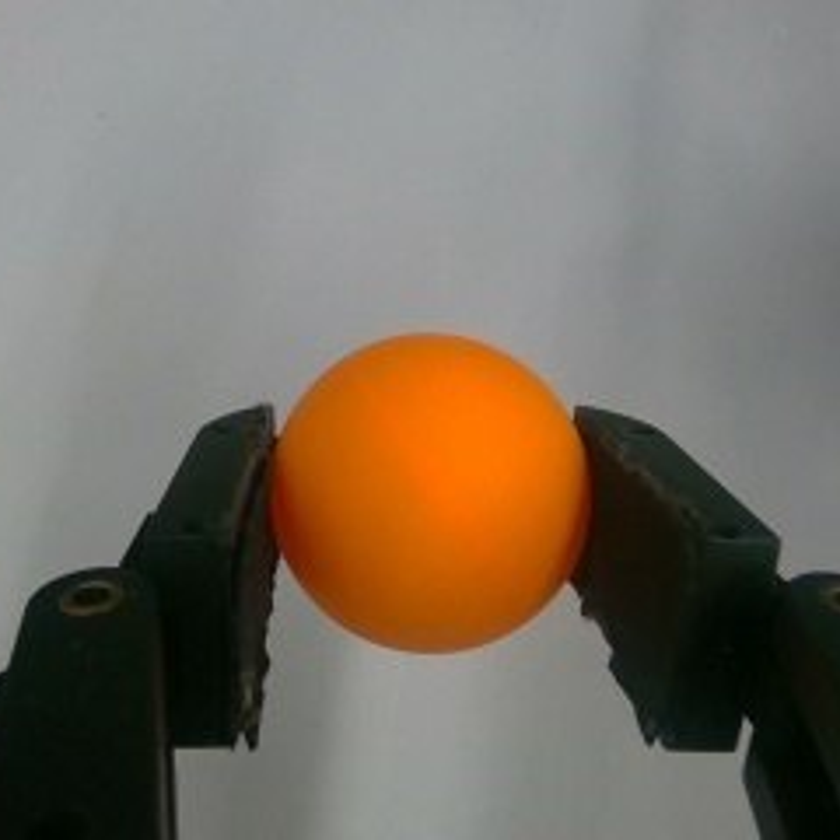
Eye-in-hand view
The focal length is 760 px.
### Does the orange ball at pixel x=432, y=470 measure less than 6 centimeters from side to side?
yes

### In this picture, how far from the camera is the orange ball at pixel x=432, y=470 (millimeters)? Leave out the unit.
75

